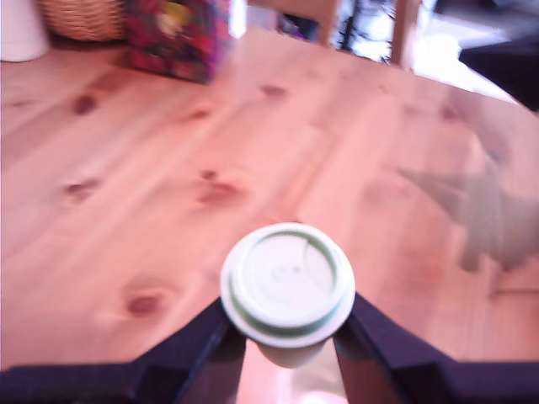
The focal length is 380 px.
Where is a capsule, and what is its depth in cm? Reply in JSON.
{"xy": [287, 285], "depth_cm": 9.0}
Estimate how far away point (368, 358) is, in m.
0.083
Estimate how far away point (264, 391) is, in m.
0.258
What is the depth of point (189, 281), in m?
0.309
